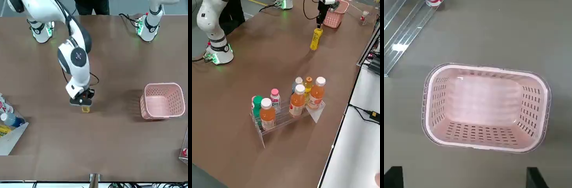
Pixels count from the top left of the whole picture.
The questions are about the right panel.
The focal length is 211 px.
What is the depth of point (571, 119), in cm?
68.6
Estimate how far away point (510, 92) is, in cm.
66.2
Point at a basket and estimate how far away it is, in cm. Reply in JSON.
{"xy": [487, 70], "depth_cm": 49.2}
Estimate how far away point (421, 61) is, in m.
0.651
